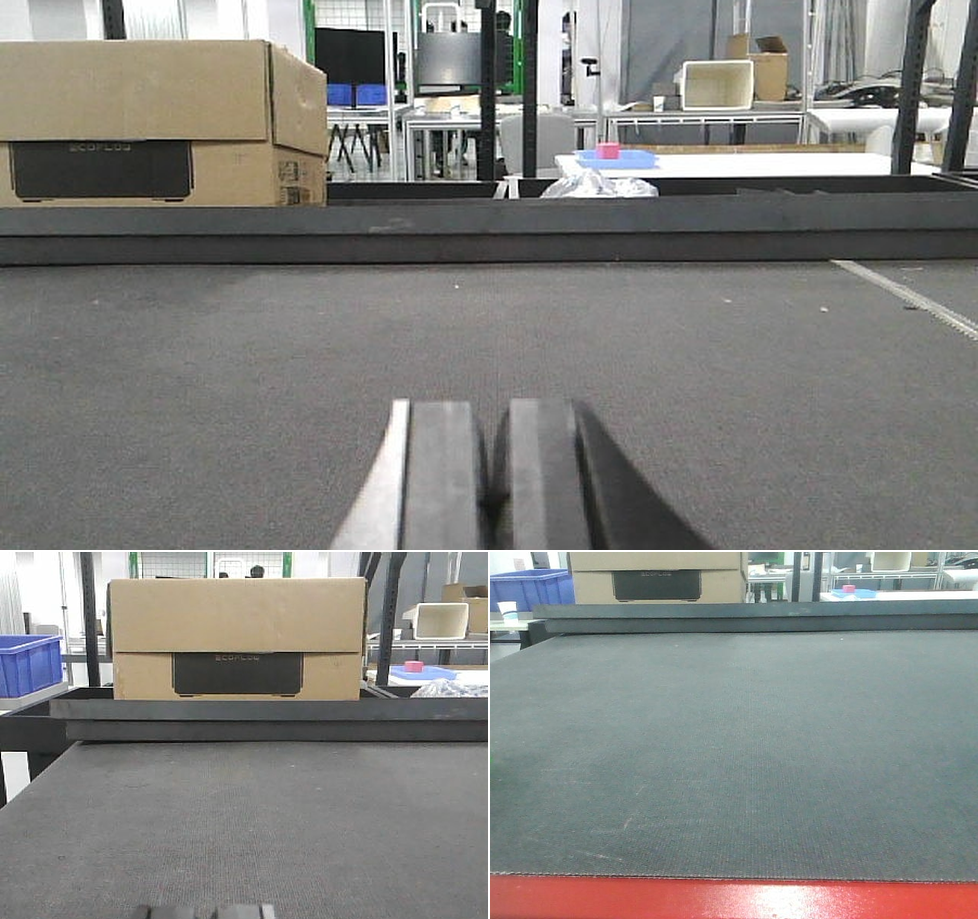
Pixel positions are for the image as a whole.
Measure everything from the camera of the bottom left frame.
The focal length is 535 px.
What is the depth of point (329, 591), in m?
0.919
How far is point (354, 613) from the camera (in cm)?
93.3
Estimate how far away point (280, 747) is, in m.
0.942
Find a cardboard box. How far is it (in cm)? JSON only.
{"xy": [237, 639], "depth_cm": 96.7}
